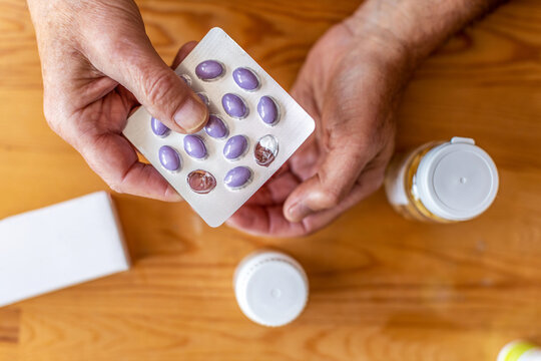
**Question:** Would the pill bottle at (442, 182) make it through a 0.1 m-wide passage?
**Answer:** Yep

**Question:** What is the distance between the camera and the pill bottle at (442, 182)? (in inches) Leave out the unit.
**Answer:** 15.1

